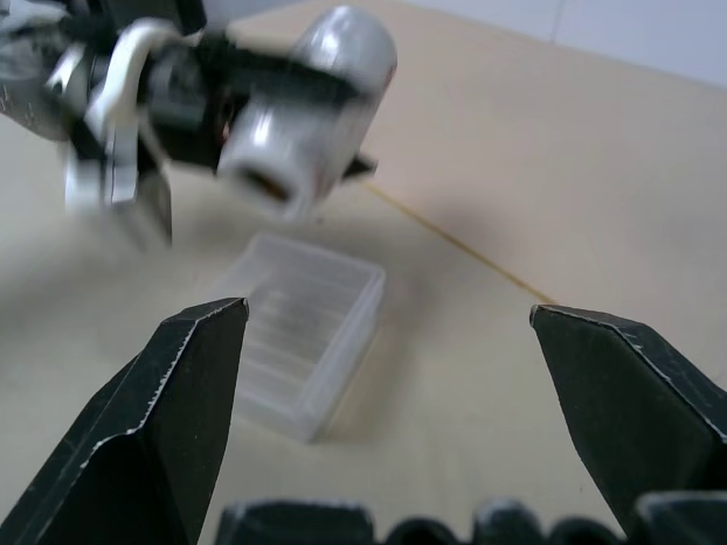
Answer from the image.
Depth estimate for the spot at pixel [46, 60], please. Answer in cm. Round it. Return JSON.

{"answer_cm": 21}

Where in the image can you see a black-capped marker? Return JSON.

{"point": null}

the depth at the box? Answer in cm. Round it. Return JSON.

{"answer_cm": 29}

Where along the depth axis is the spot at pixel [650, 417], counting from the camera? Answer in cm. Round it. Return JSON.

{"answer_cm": 7}

